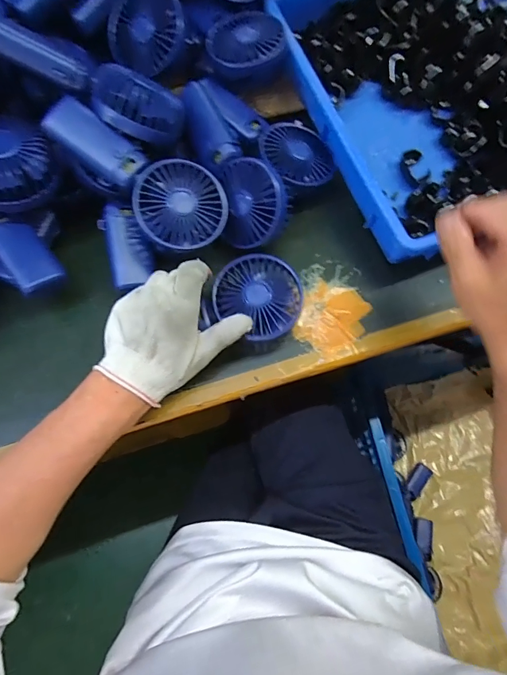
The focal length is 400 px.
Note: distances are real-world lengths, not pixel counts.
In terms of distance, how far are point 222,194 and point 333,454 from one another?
13.16 inches

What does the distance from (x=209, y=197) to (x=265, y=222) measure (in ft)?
0.200

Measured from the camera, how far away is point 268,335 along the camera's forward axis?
37.7 cm

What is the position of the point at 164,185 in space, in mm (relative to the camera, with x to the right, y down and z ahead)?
(-85, -145, 379)

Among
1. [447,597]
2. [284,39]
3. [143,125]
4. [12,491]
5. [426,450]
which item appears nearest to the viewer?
[12,491]

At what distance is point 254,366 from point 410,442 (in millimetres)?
801

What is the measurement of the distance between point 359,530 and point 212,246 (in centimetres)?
36.3

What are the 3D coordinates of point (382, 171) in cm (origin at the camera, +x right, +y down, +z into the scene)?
(15.2, -19.6, 46.7)

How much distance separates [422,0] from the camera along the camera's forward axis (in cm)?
47.7

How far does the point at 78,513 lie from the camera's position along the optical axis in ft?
2.820

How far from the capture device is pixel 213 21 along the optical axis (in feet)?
1.508

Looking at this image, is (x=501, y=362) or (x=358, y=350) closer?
(x=501, y=362)

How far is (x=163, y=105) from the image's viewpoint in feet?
1.281

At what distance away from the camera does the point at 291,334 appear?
0.418m

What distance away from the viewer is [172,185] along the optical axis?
15.00 inches

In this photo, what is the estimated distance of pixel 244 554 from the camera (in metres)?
0.427

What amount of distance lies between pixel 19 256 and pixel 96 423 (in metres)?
0.186

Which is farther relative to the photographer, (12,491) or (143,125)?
(143,125)

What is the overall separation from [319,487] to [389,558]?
0.104 metres

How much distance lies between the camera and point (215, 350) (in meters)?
0.358

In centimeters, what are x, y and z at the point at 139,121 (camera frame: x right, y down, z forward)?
(-10.7, -20.4, 37.3)

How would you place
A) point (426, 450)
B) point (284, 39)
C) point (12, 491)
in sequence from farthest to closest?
point (426, 450) → point (284, 39) → point (12, 491)

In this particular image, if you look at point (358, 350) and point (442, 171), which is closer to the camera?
point (358, 350)
